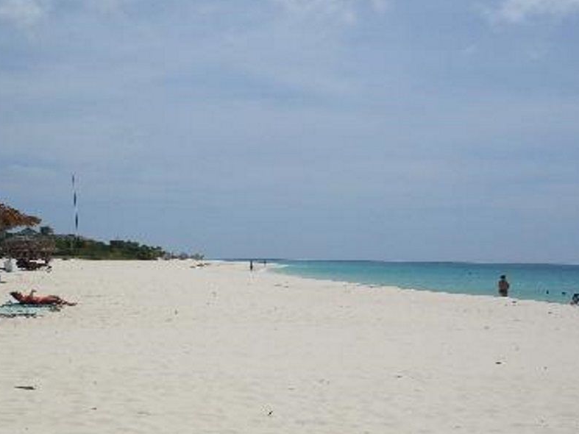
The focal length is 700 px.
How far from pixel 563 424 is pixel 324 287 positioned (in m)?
24.3

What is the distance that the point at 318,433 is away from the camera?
621cm

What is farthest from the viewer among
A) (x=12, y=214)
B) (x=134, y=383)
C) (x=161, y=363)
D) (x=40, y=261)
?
(x=40, y=261)

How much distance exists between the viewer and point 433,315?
18443mm

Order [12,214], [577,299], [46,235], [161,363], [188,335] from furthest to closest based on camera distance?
[46,235]
[577,299]
[12,214]
[188,335]
[161,363]

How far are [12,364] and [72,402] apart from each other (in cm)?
228

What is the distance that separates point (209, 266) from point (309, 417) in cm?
6091

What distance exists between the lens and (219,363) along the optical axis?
9.57 metres

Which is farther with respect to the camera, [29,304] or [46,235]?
[46,235]

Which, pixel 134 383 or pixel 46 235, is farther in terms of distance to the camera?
pixel 46 235

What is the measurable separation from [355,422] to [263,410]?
966 mm

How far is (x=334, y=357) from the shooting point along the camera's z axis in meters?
10.5

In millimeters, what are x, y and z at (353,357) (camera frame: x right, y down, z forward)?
(979, 2150, 10658)

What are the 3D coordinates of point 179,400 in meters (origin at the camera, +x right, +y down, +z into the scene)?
(-1.15, 1.92, 7.22)

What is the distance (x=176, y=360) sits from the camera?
31.6 feet

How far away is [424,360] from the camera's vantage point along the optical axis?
10593 millimetres

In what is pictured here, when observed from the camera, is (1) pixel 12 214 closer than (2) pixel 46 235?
Yes

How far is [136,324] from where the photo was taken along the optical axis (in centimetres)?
1400

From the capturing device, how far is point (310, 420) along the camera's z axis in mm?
6666

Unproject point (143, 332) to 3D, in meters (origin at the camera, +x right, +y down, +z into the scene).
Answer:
(-2.66, 2.11, 12.60)

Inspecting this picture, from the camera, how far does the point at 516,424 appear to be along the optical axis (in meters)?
6.88

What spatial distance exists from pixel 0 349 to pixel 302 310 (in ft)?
32.7

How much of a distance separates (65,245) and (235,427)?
70.6 m
